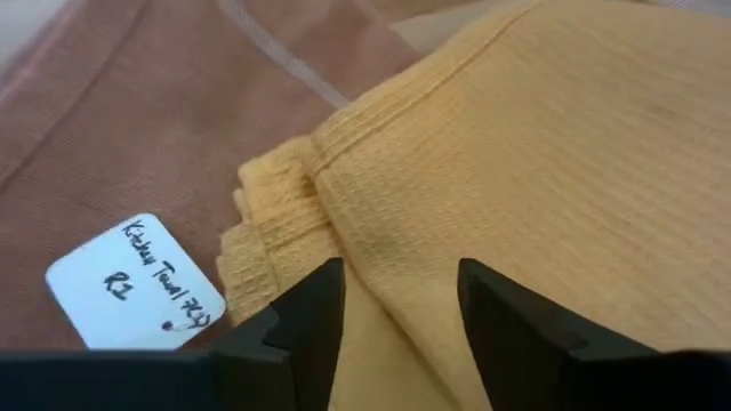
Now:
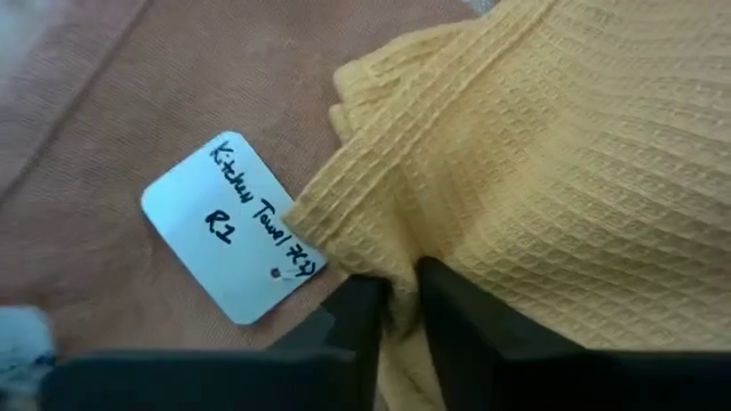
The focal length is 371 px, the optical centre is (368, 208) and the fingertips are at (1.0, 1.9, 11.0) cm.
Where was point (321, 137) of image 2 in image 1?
[226, 214]
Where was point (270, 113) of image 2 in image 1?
[180, 196]
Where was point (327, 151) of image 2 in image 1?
[229, 224]
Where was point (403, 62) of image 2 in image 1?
[292, 157]
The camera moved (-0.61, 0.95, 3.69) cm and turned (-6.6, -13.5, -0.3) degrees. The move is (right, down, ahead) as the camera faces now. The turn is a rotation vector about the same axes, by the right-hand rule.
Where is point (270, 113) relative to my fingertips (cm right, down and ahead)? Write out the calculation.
Match in image 1: (180, 196)
Lens distortion: small
Corrected for the turn = (180, 196) rotated by (6.6, 13.5, 0.3) degrees = (279, 155)
Parallax in y = 155 - 113 = 42 px
Pixels from centre = 155 - 208 = -53 px
Depth = (focal length * move down - pixels from centre * move ahead) / parallax = (371 * 0.95 - (-53) * 3.69) / 42 = (352.45 - (-195.57)) / 42 = 548.02 / 42 = 13.0 cm
Right of the camera = (x - centre x) * depth / focal length = (270 - 368) * 13.0 / 371 = -3.4 cm
Down from the camera = (y - centre y) * depth / focal length = (113 - 208) * 13.0 / 371 = -3.3 cm
Offset = (right, down, depth) - fingertips = (-3.4, -3.3, 13.0) - (1.0, 1.9, 11.0) = (-4.4, -5.2, 2.0) cm
Between the fingers? no
